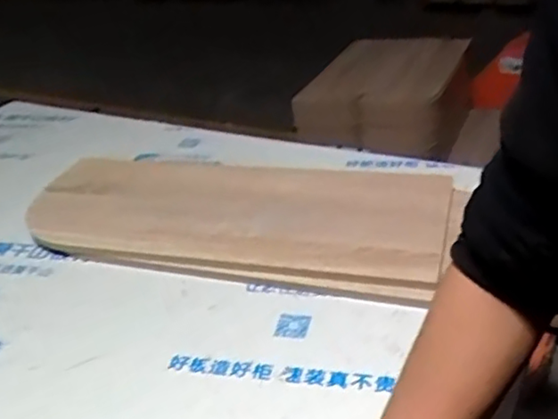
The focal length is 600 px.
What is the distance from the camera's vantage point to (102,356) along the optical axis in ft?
2.110

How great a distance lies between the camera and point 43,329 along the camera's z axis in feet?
2.267

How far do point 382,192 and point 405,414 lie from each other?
1.495 feet

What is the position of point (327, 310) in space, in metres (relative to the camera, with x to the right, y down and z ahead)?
(0.053, 0.111, 0.657)

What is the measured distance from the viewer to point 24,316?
2.339ft

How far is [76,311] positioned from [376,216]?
386 millimetres

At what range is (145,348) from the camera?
646mm

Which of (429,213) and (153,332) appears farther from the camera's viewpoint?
(429,213)

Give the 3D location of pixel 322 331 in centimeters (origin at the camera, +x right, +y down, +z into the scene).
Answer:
(4.6, 12.9, 63.2)

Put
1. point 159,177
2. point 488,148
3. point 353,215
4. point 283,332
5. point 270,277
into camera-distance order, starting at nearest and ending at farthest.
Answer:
point 283,332 → point 270,277 → point 353,215 → point 159,177 → point 488,148

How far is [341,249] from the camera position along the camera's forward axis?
709 mm

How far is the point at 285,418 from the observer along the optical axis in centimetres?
54.0

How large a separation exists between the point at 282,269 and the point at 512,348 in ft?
1.132

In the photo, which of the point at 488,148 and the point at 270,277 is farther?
the point at 488,148

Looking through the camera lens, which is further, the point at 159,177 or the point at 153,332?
the point at 159,177

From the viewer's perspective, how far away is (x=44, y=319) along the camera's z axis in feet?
2.313

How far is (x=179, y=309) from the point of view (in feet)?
2.296

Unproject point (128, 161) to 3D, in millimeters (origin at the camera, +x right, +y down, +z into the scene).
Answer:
(-252, -80, 1002)

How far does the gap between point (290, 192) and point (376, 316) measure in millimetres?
268

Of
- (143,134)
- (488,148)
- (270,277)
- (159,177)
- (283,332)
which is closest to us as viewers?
(283,332)

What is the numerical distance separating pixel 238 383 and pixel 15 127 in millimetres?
910

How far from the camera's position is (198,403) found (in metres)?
0.576

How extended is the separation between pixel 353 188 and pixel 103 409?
440 mm
